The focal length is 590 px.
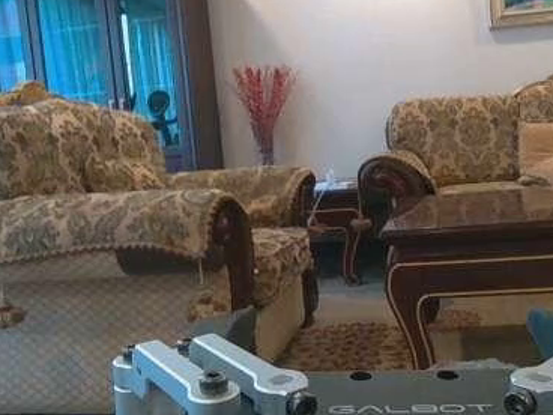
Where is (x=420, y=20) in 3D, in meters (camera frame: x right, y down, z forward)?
(0.915, -1.197, 3.654)

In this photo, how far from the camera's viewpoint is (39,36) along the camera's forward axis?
13.006 ft

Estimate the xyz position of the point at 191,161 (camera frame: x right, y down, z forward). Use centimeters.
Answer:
(-51.2, -28.7, 377.0)

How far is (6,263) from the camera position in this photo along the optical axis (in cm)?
165.7

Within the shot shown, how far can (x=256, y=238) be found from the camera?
207.9cm

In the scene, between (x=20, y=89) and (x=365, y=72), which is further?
(x=365, y=72)

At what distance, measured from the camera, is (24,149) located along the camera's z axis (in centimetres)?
187.0

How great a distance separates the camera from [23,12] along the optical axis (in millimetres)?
3919

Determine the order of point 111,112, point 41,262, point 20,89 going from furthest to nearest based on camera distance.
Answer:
point 111,112
point 20,89
point 41,262

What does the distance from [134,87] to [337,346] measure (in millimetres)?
2307

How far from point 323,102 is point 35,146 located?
2.287m

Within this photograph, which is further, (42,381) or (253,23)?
(253,23)

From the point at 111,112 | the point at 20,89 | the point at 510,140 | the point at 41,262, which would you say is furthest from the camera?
the point at 510,140

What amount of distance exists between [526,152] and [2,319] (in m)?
2.649

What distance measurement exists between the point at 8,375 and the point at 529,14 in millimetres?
3295

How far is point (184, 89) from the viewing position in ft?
12.196

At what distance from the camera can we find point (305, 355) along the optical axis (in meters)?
2.232

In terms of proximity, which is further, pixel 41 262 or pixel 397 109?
pixel 397 109

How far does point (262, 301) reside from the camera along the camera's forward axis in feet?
6.199

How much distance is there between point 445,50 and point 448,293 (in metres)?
2.405

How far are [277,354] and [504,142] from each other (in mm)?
1982

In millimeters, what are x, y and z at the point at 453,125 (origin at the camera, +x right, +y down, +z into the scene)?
(1040, -482, 3375)

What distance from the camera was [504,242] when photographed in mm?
1592
